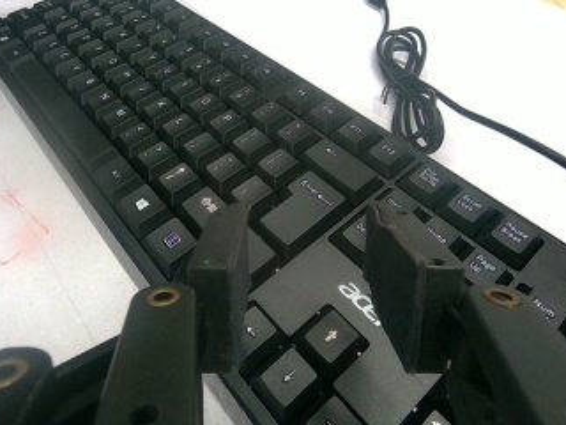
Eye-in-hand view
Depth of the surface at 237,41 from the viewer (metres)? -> 0.234 m.
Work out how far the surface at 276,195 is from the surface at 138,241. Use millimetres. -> Straight line: 60 mm.
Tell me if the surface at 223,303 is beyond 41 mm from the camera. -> Yes
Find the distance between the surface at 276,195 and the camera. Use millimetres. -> It's about 163 mm away.
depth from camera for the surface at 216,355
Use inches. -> Approximately 3.0 in.
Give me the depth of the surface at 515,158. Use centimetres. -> Looks like 20.5 cm.
